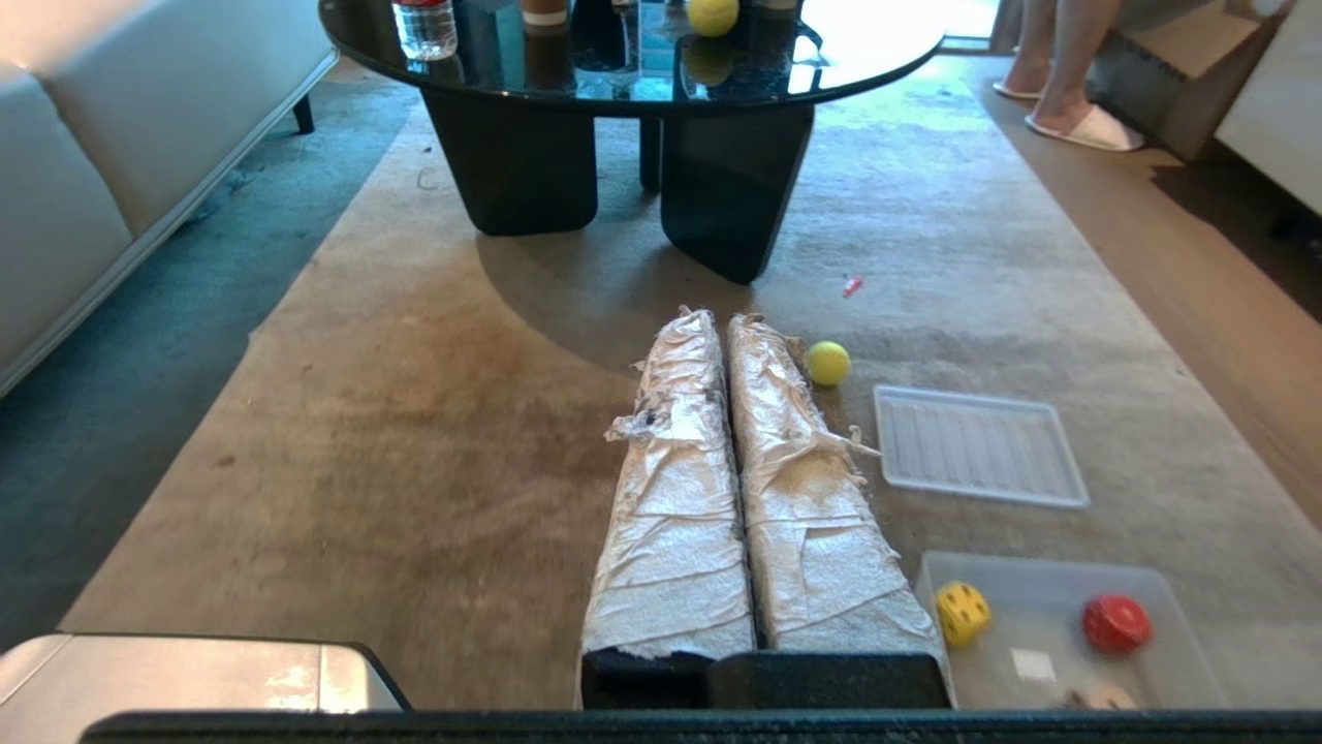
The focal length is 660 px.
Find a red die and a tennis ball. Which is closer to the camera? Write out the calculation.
Red die: pixel (1116, 624), depth: about 74.3 cm
Tennis ball: pixel (827, 364), depth: about 101.5 cm
Comparison: 74.3 < 101.5
Closer to the camera: red die
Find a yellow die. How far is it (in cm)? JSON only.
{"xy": [963, 612], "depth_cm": 72.9}
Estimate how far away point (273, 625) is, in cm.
74.3
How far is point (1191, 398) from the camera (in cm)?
104.9
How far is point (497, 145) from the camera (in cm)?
116.2
